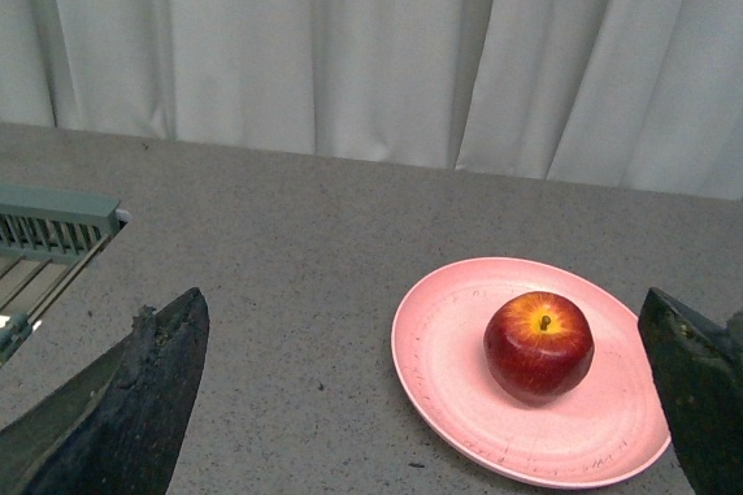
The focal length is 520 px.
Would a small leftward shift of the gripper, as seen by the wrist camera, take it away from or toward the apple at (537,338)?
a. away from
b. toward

a. away from

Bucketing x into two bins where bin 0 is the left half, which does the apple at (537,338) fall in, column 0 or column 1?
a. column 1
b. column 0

a. column 1

